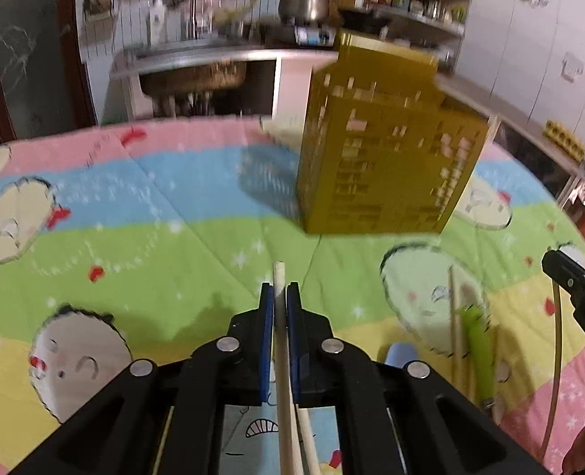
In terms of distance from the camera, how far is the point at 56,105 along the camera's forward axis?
92.2 centimetres

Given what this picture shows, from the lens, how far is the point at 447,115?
0.562 feet

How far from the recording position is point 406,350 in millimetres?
169

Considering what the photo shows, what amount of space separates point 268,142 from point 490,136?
1320mm

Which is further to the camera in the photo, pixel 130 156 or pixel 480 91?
pixel 480 91

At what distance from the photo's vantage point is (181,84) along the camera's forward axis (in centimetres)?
85.5

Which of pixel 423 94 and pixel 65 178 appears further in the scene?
pixel 65 178

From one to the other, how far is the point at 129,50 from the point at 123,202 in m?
1.208

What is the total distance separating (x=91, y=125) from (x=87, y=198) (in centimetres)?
136.7

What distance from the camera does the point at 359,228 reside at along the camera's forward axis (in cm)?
24.8

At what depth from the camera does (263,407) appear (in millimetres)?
145

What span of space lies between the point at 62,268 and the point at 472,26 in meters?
2.314

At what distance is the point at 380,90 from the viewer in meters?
0.226

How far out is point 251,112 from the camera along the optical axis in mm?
1220

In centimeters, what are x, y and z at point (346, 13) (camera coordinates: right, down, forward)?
(31.1, -119.3, 110.7)

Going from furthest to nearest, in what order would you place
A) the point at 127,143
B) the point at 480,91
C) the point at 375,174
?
the point at 480,91, the point at 127,143, the point at 375,174

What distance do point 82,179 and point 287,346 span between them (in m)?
0.306

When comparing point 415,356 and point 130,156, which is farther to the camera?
point 130,156

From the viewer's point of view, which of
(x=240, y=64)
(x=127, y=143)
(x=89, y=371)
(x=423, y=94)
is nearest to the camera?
(x=89, y=371)

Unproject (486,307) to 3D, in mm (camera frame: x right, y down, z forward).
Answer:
(182, 67, 208)

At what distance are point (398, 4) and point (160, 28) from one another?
1513 millimetres

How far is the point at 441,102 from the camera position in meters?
0.231

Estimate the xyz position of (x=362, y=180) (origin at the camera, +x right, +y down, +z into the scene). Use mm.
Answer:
(55, -44, 210)
